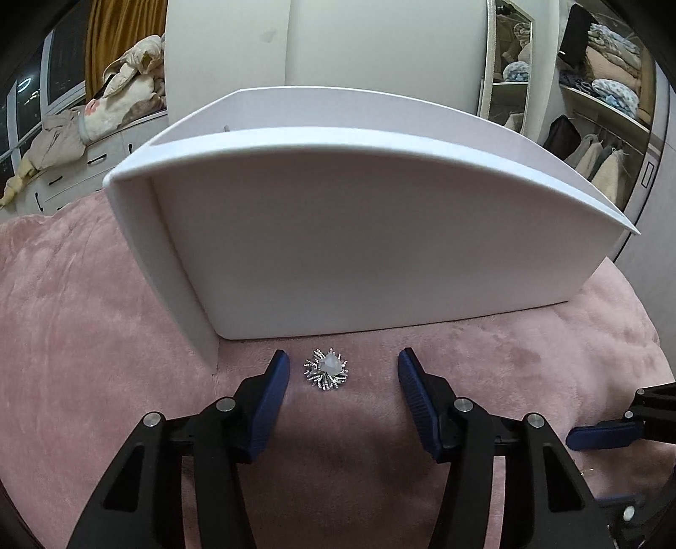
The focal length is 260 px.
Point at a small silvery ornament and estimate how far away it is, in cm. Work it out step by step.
Location: (325, 370)
Opposite edges: (314, 384), (339, 354)
Size in the image = sqrt((339 - 314)^2 + (384 - 354)^2) = 39 px
Real size: about 1.7 cm
Depth = focal length * real size / size in the image = 260 * 1.7 / 39 = 11.3 cm
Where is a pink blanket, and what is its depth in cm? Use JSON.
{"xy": [383, 483], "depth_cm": 8.1}
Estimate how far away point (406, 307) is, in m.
0.115
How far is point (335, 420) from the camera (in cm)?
9.8
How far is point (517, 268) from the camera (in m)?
0.104
